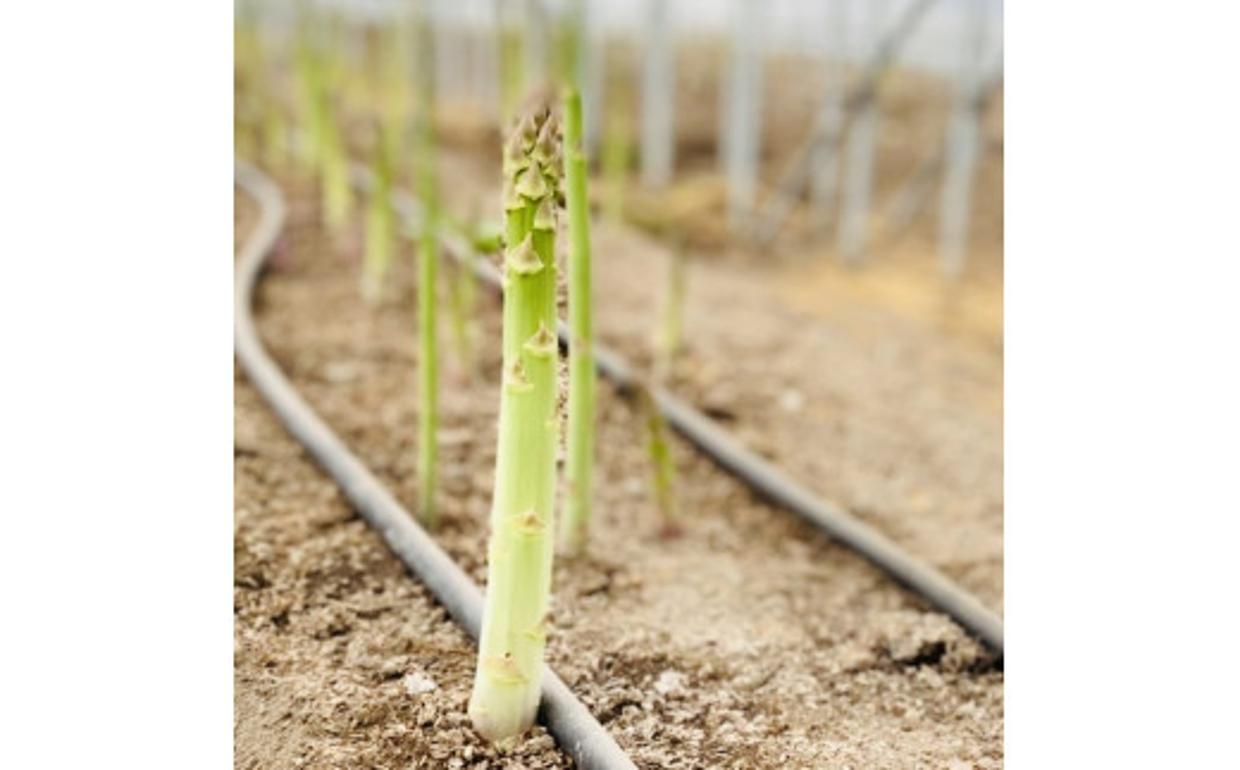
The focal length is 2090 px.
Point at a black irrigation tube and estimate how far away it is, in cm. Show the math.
Pixel: (764, 468)
Endpoints: (354, 177), (1002, 644)
Apparent size = sqrt((1002 - 354)^2 + (644 - 177)^2) = 799 px
Physical size: about 42.2 cm
Depth = focal length * physical size / apparent size = 2090 * 42.2 / 799 = 110.4 cm
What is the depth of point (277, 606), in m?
0.877
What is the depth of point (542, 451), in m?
0.774
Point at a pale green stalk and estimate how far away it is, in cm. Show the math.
Pixel: (523, 446)
Endpoints: (509, 737), (542, 113)
Apparent size = sqrt((542 - 509)^2 + (737 - 113)^2) = 625 px
Physical size: about 23.1 cm
Depth = focal length * physical size / apparent size = 2090 * 23.1 / 625 = 77.2 cm
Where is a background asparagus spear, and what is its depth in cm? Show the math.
Pixel: (580, 334)
Endpoints: (571, 87), (580, 549)
Apparent size = sqrt((580 - 571)^2 + (549 - 87)^2) = 462 px
Physical size: about 22.0 cm
Depth = focal length * physical size / apparent size = 2090 * 22.0 / 462 = 99.5 cm
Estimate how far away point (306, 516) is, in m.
0.968
